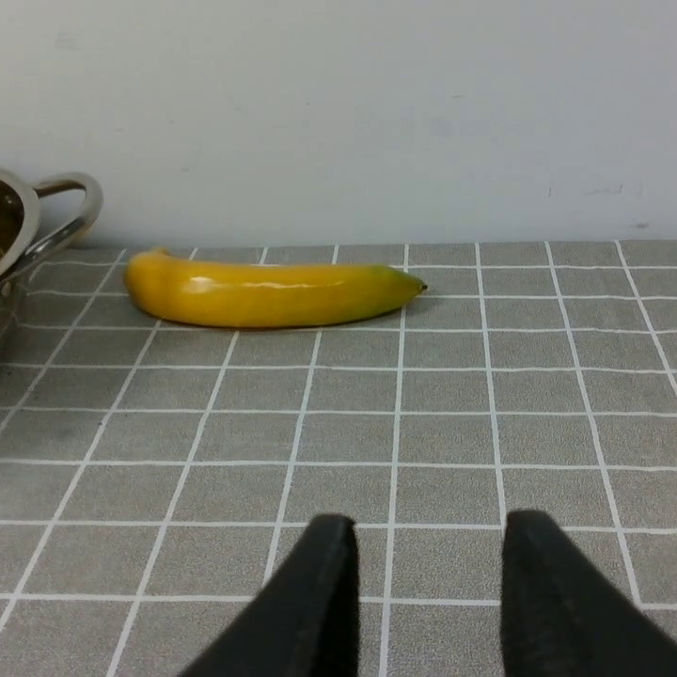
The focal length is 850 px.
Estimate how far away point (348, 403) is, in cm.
43.3
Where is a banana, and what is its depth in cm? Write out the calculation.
Pixel: (272, 291)
Edges: (125, 284), (407, 303)
Size in pixels = √((407 − 125)² + (303 − 284)²) = 283 px
Physical size ≈ 16.6 cm
Depth = focal length × physical size / size in pixels = 850 × 16.6 / 283 = 49.9 cm
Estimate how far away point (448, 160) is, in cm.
56.6
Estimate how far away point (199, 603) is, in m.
0.329
